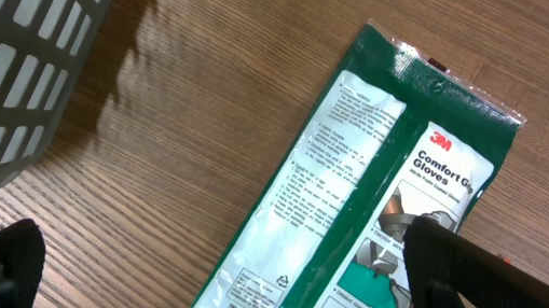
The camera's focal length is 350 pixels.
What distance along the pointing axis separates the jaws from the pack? approx. 13.6 centimetres
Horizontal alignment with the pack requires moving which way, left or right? right
